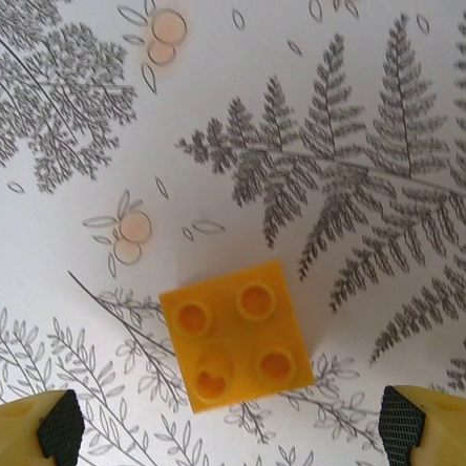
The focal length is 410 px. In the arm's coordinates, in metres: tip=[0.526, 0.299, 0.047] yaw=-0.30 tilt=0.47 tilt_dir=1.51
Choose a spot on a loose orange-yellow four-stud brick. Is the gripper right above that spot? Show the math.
Loose orange-yellow four-stud brick: pixel (237, 336)
Spot straight below the gripper: (235, 397)
Gap right in the picture ≈ 0.001 m
Gap up in the picture ≈ 0.015 m
Picture right, in the arm's axes = (cos(yaw), sin(yaw)) = (cos(-0.30), sin(-0.30)) = (0.955, -0.296)
Picture up, in the arm's axes = (-sin(yaw), cos(yaw)) = (0.296, 0.955)
Move = gap right · picture right + gap up · picture up = 0.001 · (0.955, -0.296) + 0.015 · (0.296, 0.955) = (0.005, 0.014) m
Target = tip + move = (0.526, 0.299) + (0.005, 0.014) = (0.531, 0.313) m
Length of the move = √(0.005² + 0.014²) = 0.015 m
Lined up (within 0.02 m)? 0.015 < 0.02, so yes
